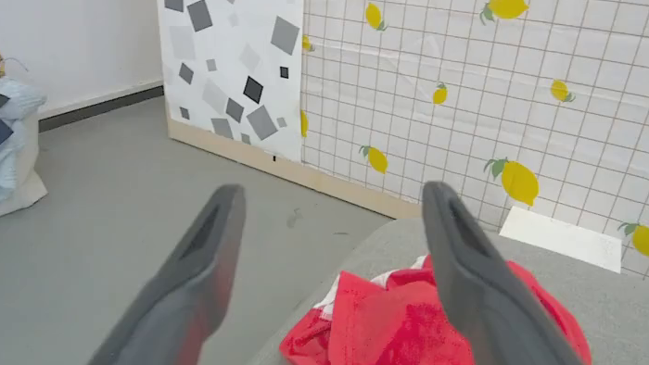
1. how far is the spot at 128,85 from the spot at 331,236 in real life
122.5 cm
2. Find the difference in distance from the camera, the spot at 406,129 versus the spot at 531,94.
18.0 cm
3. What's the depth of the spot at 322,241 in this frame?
116.3 cm
